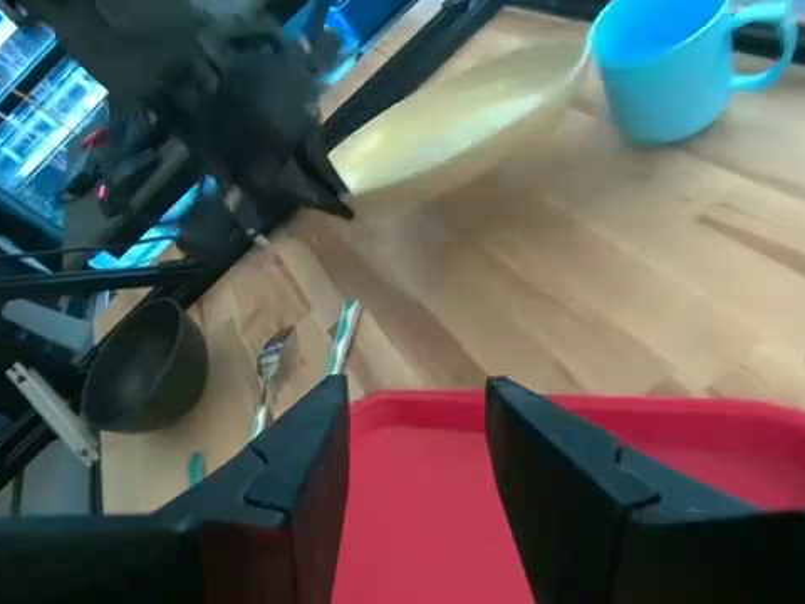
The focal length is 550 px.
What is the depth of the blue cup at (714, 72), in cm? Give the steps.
Actual span ≈ 11.5 cm
Opposite edges: (601, 72), (782, 72)
Span in the image = 782 − 601 = 181 px
Distance from the camera = focal length × actual span / span in the image = 550 × 11.5 / 181 = 34.9 cm
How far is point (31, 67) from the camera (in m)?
2.936
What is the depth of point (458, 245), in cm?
48.6
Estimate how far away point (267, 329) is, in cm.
58.0
